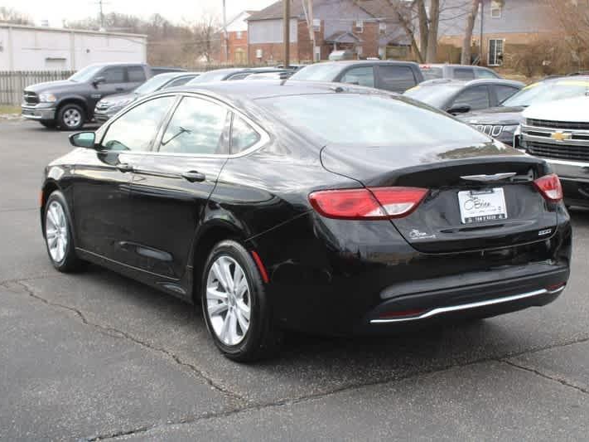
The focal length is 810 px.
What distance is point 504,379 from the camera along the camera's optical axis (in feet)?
14.3

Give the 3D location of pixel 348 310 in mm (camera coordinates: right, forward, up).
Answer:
(268, 4018, -445)

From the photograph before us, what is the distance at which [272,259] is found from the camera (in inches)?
167

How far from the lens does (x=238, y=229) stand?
4.47 metres

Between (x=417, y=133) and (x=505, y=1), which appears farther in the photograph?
(x=505, y=1)

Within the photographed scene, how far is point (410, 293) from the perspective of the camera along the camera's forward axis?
4.01 meters

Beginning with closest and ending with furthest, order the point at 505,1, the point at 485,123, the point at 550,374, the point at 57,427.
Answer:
the point at 57,427 → the point at 550,374 → the point at 485,123 → the point at 505,1

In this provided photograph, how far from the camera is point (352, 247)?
3.95m

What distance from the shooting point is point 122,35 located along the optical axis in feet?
163

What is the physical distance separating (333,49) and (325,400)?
75.6m

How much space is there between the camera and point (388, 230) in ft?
13.1

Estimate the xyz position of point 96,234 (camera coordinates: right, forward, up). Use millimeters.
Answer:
(-1483, 6065, -99)

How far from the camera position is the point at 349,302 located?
400 cm

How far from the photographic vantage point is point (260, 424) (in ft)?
12.4

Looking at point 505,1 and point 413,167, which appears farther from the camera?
point 505,1

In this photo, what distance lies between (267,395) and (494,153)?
1.82 metres

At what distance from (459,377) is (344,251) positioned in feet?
3.47

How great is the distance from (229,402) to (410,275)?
1.10 meters

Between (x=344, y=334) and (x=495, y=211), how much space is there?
41.1 inches

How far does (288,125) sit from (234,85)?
35.7 inches

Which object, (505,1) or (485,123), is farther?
(505,1)

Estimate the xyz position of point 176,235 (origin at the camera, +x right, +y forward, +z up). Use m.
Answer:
(-0.74, 5.08, -0.09)

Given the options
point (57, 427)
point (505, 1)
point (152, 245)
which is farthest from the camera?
point (505, 1)
